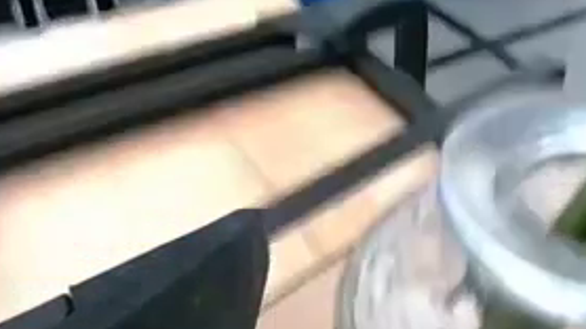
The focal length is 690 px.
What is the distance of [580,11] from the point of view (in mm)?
2376

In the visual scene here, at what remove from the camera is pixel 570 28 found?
2286mm

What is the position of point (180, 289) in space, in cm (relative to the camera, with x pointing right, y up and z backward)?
(-1.2, -1.5, -8.6)

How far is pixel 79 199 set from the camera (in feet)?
1.559

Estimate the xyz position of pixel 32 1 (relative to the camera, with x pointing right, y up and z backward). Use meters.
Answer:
(-0.701, 0.458, -2.068)

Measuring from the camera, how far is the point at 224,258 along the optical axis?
0.096 meters

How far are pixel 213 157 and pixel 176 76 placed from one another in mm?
94

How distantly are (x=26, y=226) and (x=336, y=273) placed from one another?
0.191 m

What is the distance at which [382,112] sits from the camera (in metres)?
0.525

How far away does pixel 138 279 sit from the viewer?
86 mm

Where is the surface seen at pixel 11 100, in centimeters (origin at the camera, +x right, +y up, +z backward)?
(-19.1, 4.7, -53.0)

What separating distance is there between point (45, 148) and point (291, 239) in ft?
0.612

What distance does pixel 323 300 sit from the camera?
0.391 meters

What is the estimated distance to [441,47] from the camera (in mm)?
2251

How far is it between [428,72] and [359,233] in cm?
176.9

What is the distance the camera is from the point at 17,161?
500 millimetres
